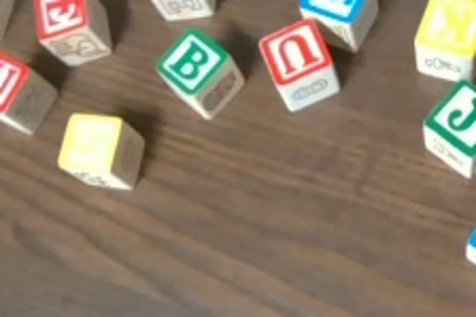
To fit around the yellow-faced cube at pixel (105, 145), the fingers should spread four centimetres.
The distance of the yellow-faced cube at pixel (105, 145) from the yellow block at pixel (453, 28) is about eighteen centimetres.
